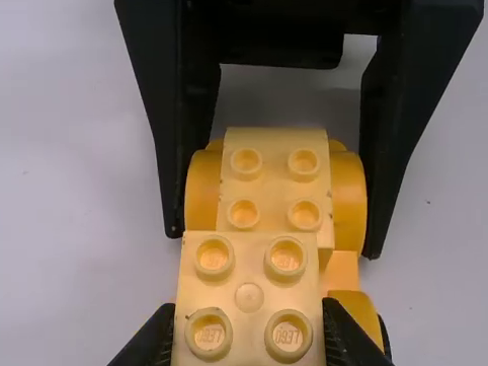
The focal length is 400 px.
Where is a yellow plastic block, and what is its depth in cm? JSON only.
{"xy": [248, 359], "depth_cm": 7.9}
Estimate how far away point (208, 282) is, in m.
0.087
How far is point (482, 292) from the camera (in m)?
0.133
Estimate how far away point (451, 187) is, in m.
0.152
